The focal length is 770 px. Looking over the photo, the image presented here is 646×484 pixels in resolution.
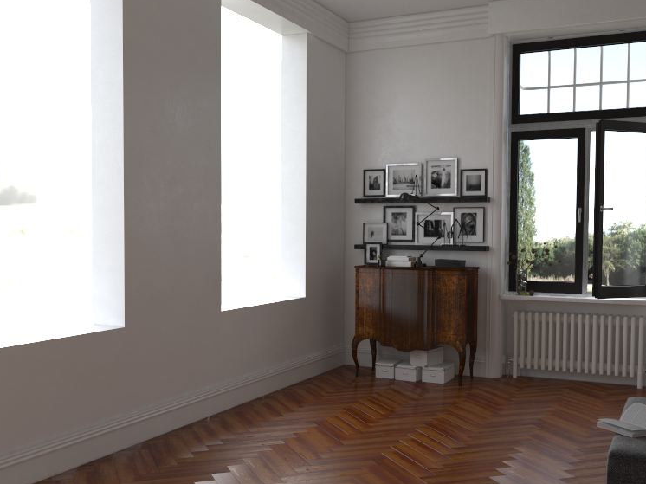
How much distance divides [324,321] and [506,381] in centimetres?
206

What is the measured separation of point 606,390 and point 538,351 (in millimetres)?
859

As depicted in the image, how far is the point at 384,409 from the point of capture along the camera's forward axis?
22.2 feet

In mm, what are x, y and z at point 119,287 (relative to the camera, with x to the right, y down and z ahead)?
(-1467, 332, 5518)

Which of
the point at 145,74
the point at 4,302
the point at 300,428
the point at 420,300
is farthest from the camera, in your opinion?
the point at 4,302

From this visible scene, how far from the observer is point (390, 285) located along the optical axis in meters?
8.07

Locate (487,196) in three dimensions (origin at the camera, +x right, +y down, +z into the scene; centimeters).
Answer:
(173, -47, 816)

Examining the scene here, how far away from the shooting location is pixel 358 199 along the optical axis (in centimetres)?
877

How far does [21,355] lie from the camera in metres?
4.64

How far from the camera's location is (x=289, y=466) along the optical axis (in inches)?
201

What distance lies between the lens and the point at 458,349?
7.80 m

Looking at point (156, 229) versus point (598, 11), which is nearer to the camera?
point (156, 229)

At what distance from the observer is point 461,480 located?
4.85 meters

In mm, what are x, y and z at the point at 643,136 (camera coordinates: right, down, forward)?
(3215, -1056, 7780)

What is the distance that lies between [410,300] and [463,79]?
98.1 inches

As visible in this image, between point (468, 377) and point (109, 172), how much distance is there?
4.64 m

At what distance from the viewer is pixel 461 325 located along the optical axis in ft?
25.6

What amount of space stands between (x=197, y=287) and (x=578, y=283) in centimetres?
418

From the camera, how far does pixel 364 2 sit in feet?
26.9

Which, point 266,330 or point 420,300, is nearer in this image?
point 266,330

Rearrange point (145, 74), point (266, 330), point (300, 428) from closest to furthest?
point (145, 74) → point (300, 428) → point (266, 330)

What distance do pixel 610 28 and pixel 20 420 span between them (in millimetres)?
6645

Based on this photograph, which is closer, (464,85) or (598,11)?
(598,11)
